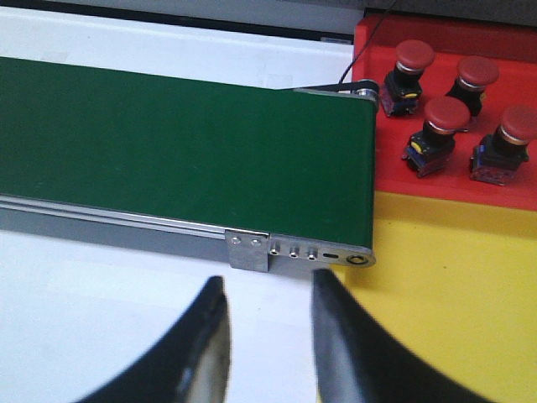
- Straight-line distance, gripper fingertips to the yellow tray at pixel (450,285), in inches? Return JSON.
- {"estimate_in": 11.5}
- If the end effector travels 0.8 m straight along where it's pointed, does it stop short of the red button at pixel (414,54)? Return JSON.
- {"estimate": false}
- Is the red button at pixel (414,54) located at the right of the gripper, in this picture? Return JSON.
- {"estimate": true}
